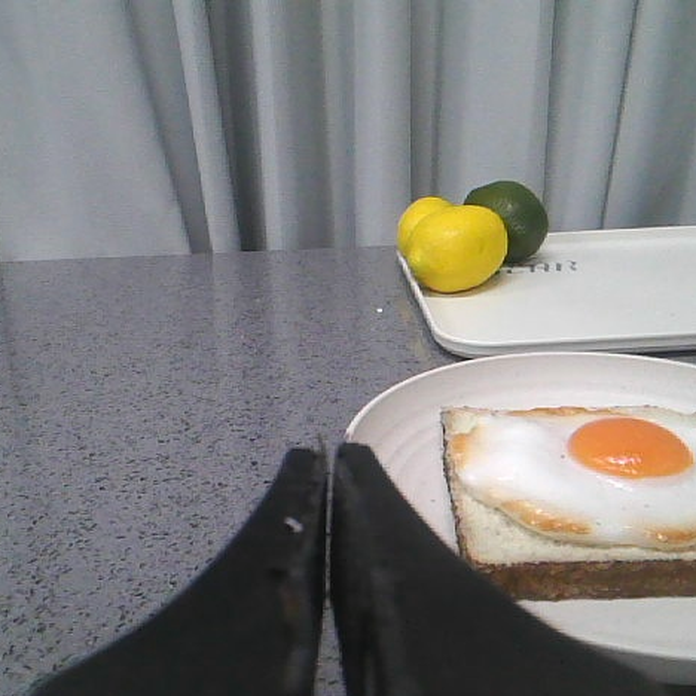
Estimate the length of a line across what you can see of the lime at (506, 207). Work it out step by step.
True span ≈ 6.7 cm
Edges: (489, 183), (536, 248)
Span in pixels = √((536 - 489)² + (248 - 183)²) = 80 px
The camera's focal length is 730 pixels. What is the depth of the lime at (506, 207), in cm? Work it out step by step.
Depth = focal length · true span / span in pixels = 730 · 6.7 / 80 = 61.1 cm
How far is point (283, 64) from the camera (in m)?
0.677
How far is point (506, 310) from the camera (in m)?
0.498
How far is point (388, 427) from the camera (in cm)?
31.5
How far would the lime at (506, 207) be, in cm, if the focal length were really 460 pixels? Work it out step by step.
Depth = focal length · true span / span in pixels = 460 · 6.7 / 80 = 38.5 cm
